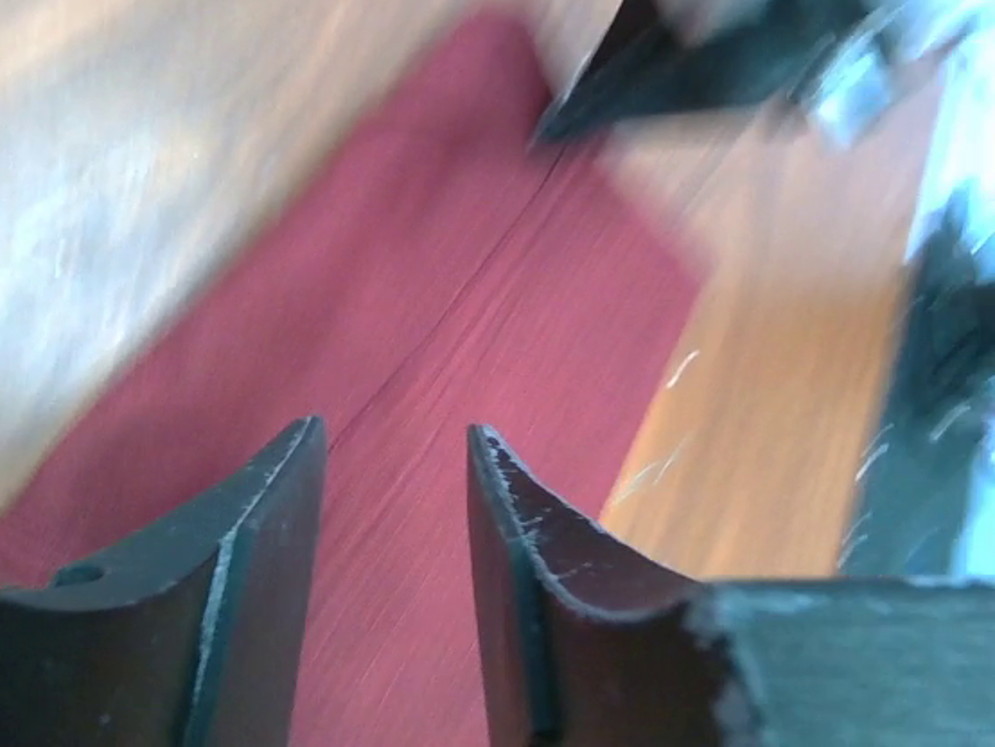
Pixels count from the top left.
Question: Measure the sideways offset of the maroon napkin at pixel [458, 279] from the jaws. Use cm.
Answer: Right: 1.9 centimeters

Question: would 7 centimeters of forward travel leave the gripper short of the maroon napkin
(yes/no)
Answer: Yes

